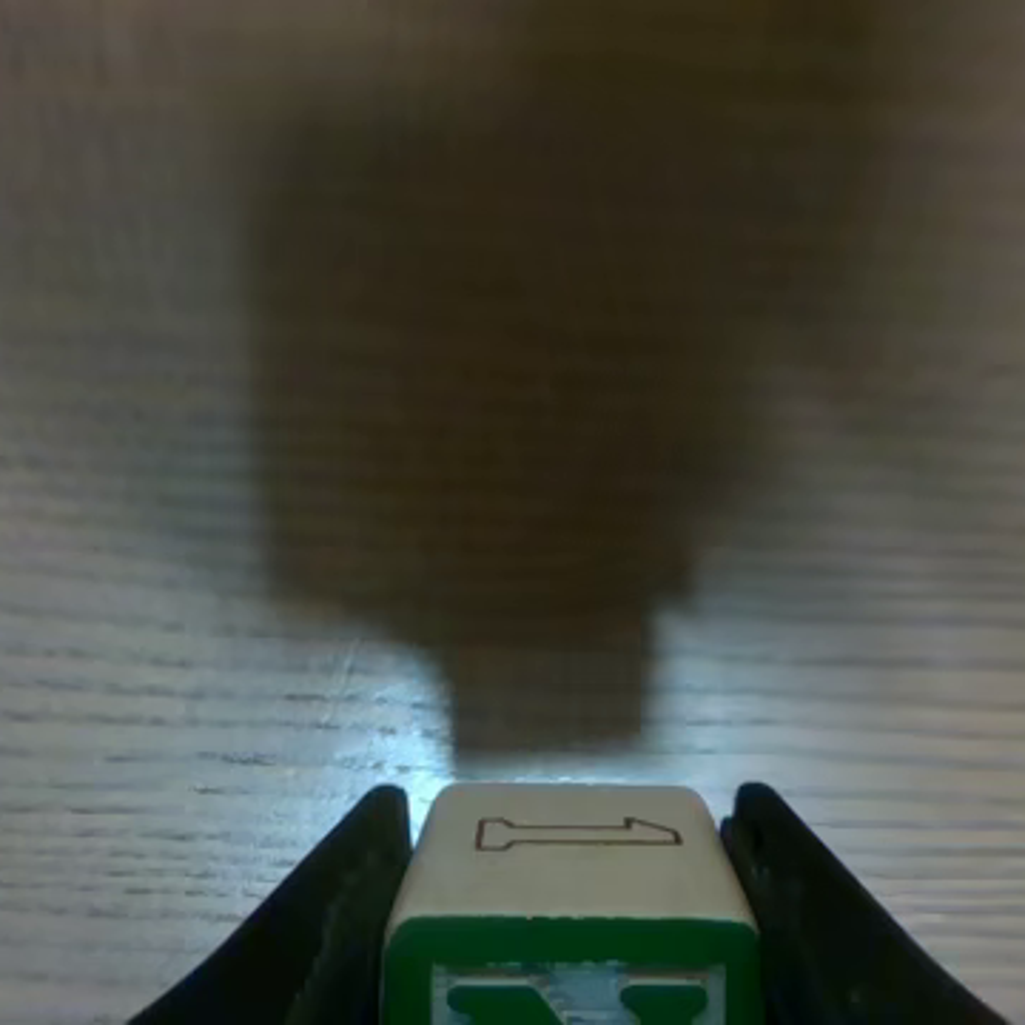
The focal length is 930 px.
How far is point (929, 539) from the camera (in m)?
0.118
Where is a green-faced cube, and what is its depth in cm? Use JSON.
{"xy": [570, 915], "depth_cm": 7.2}
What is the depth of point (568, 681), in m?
0.119
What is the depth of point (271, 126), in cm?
10.1
